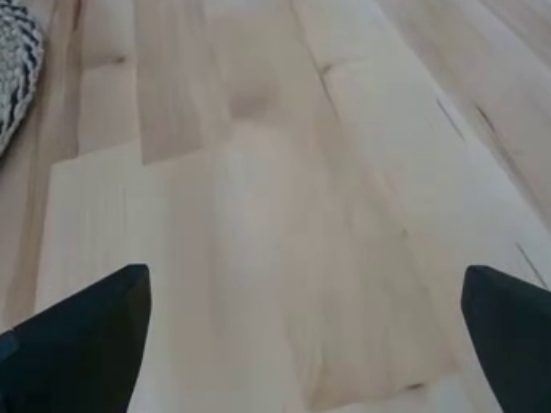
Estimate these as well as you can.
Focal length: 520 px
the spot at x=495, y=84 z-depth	0.217 meters
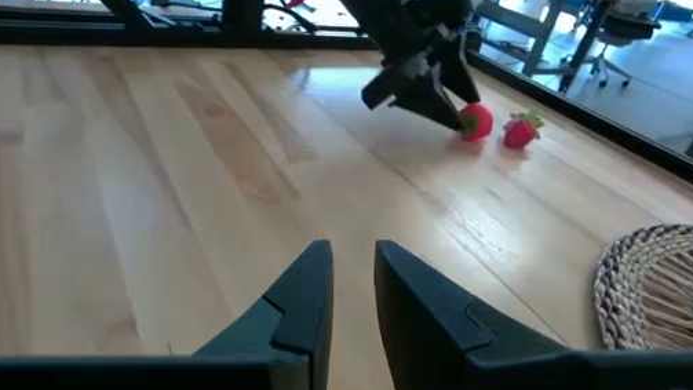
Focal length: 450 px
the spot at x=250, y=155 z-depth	0.372 meters
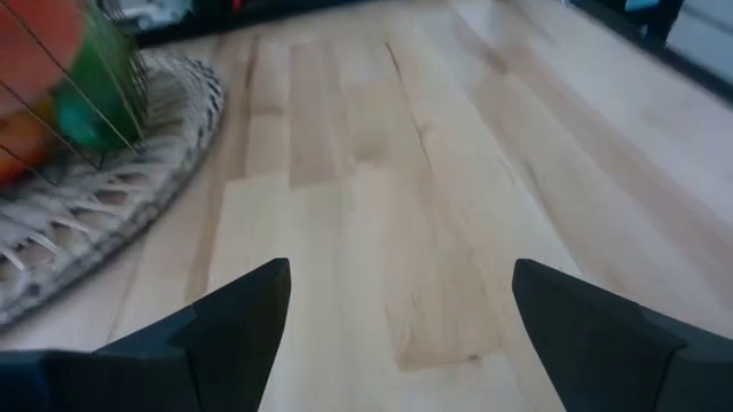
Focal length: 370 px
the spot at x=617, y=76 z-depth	0.262 meters
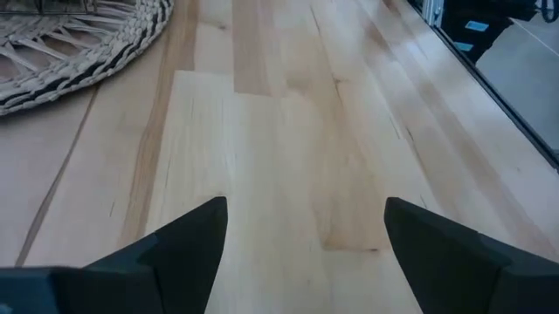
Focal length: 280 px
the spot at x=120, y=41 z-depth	0.207 meters
